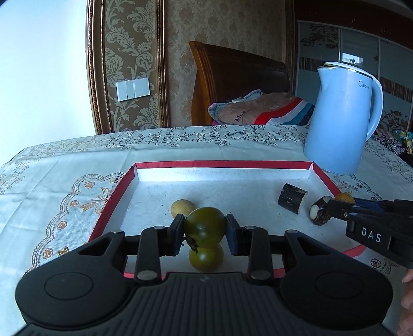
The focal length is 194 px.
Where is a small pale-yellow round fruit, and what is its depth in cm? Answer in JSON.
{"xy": [182, 207], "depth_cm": 23.5}
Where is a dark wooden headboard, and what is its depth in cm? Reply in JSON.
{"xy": [240, 75], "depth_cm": 134.5}
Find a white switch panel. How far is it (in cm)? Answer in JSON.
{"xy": [133, 89], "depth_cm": 80.7}
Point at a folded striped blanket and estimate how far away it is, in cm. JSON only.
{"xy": [263, 108], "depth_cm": 115.6}
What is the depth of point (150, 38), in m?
0.761
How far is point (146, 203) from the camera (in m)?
0.273
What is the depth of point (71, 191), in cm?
29.2
